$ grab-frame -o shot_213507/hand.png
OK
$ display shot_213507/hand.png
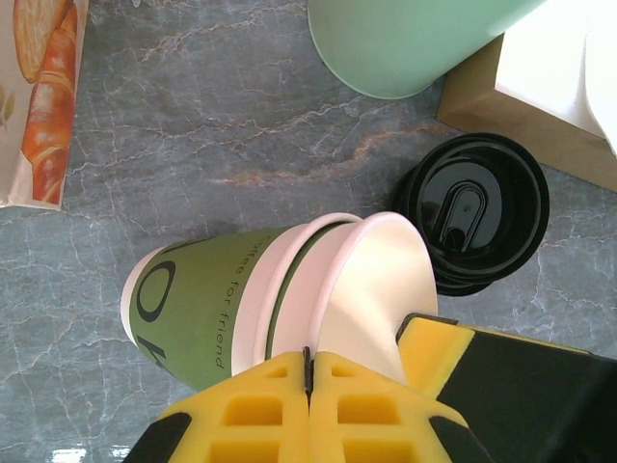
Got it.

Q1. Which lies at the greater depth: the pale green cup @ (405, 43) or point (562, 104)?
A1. Point (562, 104).

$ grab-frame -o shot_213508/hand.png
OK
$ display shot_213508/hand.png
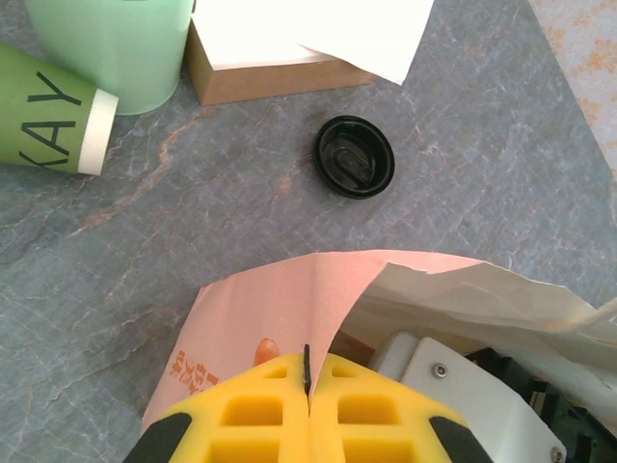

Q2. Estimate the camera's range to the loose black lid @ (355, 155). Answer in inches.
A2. 16.0 inches.

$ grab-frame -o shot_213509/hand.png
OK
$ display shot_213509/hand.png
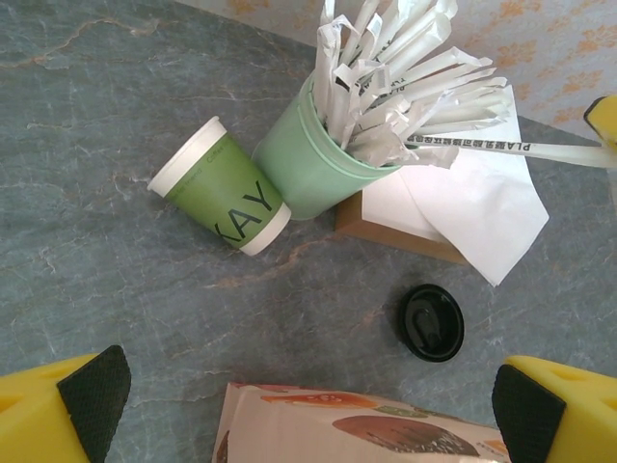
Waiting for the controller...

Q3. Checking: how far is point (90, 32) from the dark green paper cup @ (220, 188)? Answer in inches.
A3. 8.8 inches.

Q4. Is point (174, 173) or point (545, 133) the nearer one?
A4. Point (174, 173).

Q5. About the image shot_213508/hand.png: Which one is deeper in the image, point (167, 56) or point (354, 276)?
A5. Point (167, 56).

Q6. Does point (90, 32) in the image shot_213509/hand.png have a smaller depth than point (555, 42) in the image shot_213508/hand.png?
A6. Yes.

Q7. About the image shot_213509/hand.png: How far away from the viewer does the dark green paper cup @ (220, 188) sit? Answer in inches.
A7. 12.5 inches.

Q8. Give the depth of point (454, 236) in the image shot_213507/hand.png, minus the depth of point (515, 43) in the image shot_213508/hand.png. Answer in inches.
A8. -13.6 inches.

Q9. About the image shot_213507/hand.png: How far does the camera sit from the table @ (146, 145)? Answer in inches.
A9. 8.7 inches.

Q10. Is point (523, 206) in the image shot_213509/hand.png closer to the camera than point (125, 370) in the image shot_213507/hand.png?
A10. No.

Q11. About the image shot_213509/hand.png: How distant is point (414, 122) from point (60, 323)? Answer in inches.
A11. 12.5 inches.

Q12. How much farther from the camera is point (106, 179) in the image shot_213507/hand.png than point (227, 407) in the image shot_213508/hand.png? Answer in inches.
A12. 5.8 inches.

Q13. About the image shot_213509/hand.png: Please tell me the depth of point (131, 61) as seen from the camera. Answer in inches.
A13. 15.2 inches.

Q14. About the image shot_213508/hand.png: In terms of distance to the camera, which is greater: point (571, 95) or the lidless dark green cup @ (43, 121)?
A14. Point (571, 95).

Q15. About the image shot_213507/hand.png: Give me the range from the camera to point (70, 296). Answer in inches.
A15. 8.3 inches.

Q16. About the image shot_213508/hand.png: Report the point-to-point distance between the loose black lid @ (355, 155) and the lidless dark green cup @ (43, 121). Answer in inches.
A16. 10.9 inches.

